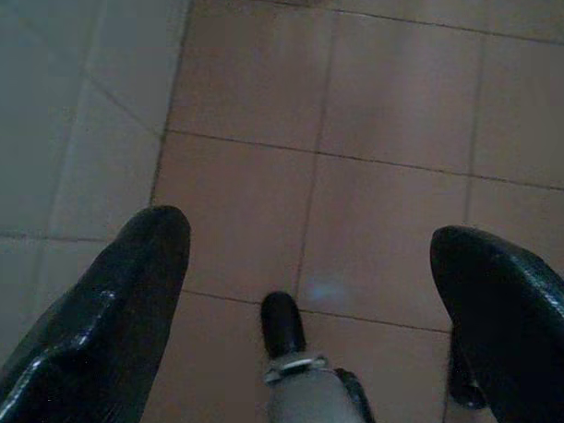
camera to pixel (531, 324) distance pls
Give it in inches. Maybe 2.5 inches.
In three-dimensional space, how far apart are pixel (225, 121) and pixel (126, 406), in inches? My estimate is 26.1 inches.
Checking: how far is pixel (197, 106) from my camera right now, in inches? It's 27.5 inches away.
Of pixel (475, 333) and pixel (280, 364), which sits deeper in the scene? That would be pixel (280, 364).
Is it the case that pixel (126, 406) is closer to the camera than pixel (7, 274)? Yes
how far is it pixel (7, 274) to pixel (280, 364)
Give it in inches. It comes to 11.0 inches.
